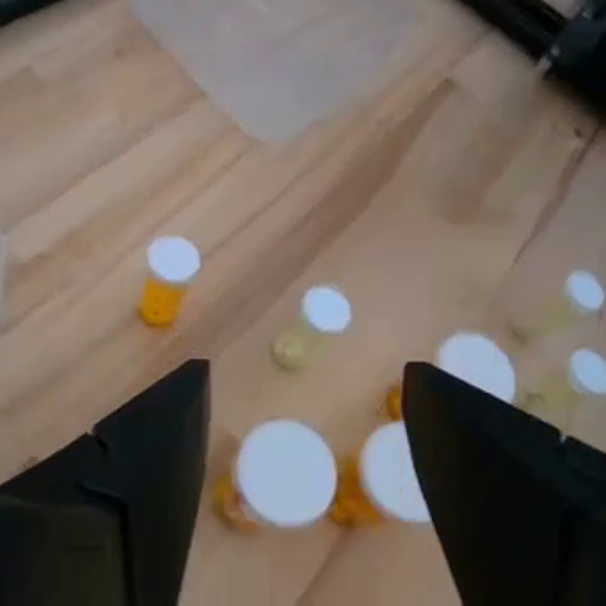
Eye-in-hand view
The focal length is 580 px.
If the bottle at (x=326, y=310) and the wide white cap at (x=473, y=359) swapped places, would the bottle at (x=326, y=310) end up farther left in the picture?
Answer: No
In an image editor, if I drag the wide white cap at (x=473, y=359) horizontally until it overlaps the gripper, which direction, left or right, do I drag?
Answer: Left
